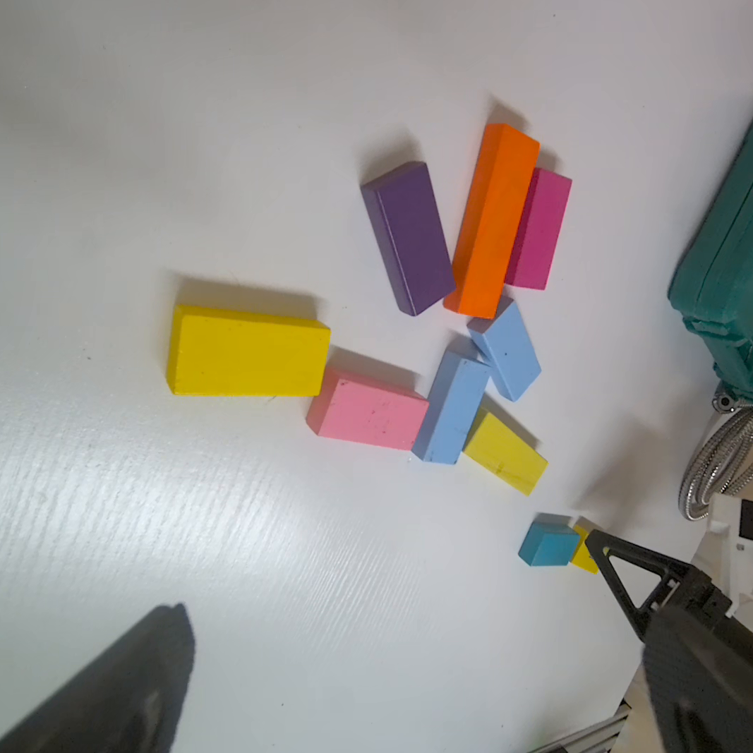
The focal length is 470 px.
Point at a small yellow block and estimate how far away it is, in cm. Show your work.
Pixel: (234, 352)
Edge pixels: (170, 348), (325, 366)
Apparent size = √((325 - 170)² + (366 - 348)²) = 156 px
Real size ≈ 6.0 cm
Distance = focal length × real size / apparent size = 470 × 6.0 / 156 = 18.1 cm
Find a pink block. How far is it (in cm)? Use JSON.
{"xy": [550, 187], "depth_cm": 25.6}
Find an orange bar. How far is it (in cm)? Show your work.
Pixel: (507, 158)
Edge pixels: (464, 214), (517, 227)
Apparent size = √((517 - 464)² + (227 - 214)²) = 55 px
Real size ≈ 2.9 cm
Distance = focal length × real size / apparent size = 470 × 2.9 / 55 = 24.8 cm
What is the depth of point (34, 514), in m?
0.17
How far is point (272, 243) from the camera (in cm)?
19.3
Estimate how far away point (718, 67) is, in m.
0.34
